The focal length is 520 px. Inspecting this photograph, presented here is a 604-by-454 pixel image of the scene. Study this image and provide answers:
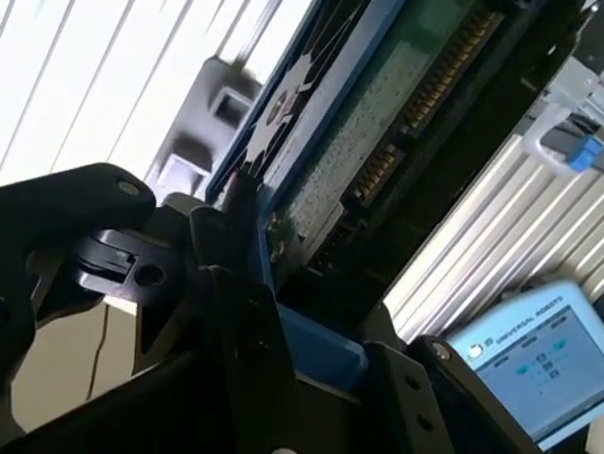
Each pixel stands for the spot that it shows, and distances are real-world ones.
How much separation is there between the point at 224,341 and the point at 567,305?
56.5cm

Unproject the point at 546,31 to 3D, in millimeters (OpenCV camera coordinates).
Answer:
(47, -38, 105)

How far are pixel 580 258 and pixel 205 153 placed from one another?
1.326 feet

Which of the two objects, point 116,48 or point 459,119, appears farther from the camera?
point 116,48

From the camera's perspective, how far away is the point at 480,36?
10.6 centimetres

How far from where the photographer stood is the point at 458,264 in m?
0.55

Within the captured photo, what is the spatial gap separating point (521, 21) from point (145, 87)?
38.6 centimetres

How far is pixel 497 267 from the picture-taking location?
1.836 feet

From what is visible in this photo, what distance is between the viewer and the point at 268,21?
0.43 meters

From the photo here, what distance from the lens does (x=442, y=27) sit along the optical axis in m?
0.11

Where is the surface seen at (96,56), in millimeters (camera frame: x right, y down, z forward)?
(-171, -142, 424)

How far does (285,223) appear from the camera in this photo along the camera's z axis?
132 mm

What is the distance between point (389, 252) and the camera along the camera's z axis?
11.6cm

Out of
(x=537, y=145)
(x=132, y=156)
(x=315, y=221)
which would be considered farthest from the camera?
(x=132, y=156)

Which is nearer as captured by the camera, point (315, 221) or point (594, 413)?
point (315, 221)

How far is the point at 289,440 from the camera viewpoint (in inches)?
2.74

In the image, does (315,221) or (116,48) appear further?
(116,48)

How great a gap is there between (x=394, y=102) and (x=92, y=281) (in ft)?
0.24

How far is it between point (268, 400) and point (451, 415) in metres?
0.06

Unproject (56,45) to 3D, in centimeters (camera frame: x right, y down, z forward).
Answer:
(-20.2, -14.9, 41.6)

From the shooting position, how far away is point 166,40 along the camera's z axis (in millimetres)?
426

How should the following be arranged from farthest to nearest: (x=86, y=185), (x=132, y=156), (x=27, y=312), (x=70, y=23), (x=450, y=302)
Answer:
(x=450, y=302) → (x=132, y=156) → (x=70, y=23) → (x=86, y=185) → (x=27, y=312)

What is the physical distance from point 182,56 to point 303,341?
1.246 feet
